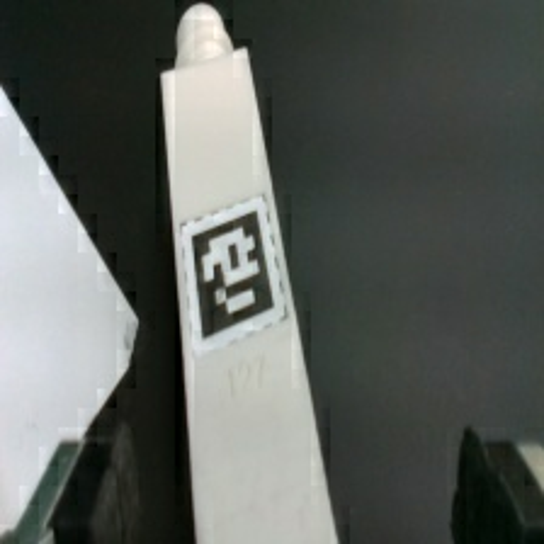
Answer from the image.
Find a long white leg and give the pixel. <236, 268>
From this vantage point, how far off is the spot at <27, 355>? Roughly 0.132 m
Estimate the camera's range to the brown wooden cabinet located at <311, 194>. I can't see the brown wooden cabinet here.
